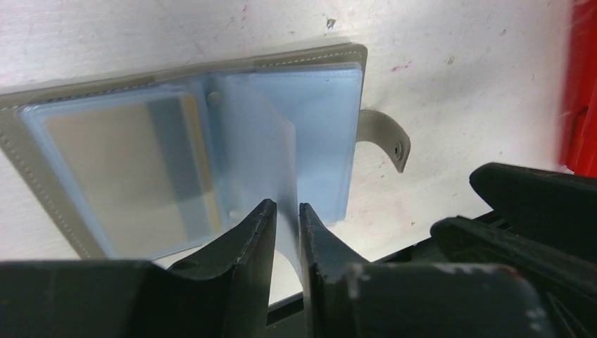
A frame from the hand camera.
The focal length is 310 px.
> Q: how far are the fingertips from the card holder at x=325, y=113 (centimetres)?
Approx. 4.9 cm.
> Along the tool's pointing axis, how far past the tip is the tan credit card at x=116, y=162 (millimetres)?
Approx. 7 mm.
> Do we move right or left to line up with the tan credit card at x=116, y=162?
Left.
